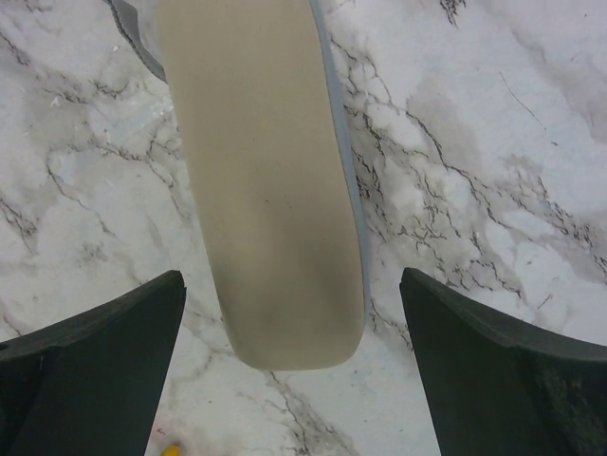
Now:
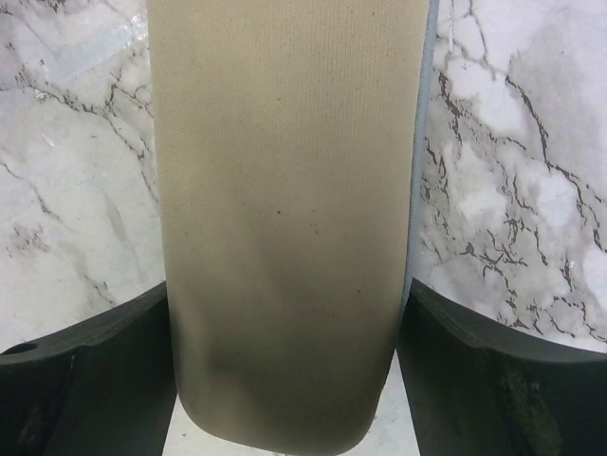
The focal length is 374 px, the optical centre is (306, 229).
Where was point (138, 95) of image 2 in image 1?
[168, 145]
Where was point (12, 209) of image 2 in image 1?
[82, 231]
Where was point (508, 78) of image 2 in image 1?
[407, 112]
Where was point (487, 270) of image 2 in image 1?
[419, 244]
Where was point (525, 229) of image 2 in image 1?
[440, 212]
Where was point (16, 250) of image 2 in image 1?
[84, 261]
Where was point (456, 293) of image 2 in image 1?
[401, 263]
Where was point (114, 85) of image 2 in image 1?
[152, 141]
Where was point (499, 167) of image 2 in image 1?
[413, 171]
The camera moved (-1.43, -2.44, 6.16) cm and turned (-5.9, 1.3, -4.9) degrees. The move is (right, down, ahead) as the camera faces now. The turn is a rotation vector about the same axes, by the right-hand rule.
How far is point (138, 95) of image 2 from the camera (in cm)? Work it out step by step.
In image 1: (168, 145)
Lens distortion: small
Corrected for the turn = (168, 145) rotated by (5.9, -1.3, 4.9) degrees = (164, 90)
Parallax in x = 164 - 138 = 26 px
Pixels from centre = 164 - 306 = -142 px
Depth = (focal length * move right - pixels from centre * move ahead) / parallax = (374 * (-1.43) - (-142) * 6.16) / 26 = (-534.82 - (-874.72)) / 26 = 339.9 / 26 = 13.1 cm
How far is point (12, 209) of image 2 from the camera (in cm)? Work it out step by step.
In image 1: (82, 231)
Lens distortion: small
Corrected for the turn = (82, 231) rotated by (5.9, -1.3, 4.9) degrees = (71, 172)
Parallax in x = 71 - 12 = 59 px
Pixels from centre = 71 - 306 = -235 px
Depth = (focal length * move right - pixels from centre * move ahead) / parallax = (374 * (-1.43) - (-235) * 6.16) / 59 = (-534.82 - (-1447.6)) / 59 = 912.78 / 59 = 15.5 cm
